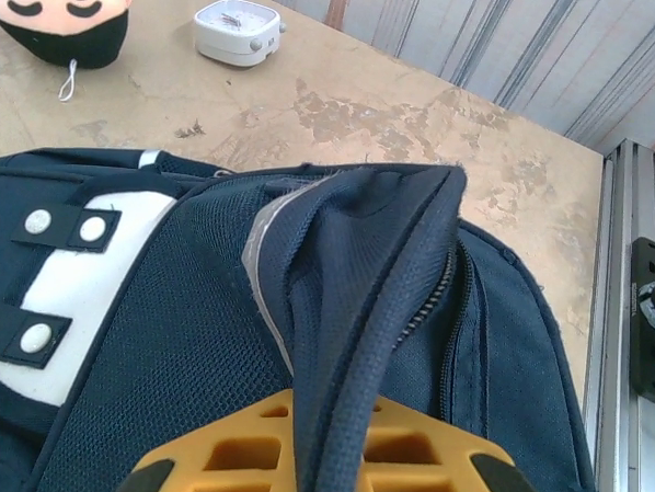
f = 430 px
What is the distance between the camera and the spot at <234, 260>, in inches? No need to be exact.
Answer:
From the viewpoint of this photo, the spot at <234, 260> is 7 in away.
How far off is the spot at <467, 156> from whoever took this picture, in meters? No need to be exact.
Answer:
From where the picture was taken, the spot at <467, 156> is about 0.51 m away.
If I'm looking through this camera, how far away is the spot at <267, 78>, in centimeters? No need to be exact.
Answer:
The range from the camera to the spot at <267, 78> is 52 cm.
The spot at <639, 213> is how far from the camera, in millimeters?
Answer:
Along the camera's viewing axis, the spot at <639, 213> is 524 mm out.
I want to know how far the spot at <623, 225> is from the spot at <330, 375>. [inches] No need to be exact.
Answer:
In the real scene, the spot at <623, 225> and the spot at <330, 375> are separated by 22 in, point to point.
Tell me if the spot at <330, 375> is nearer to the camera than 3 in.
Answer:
yes
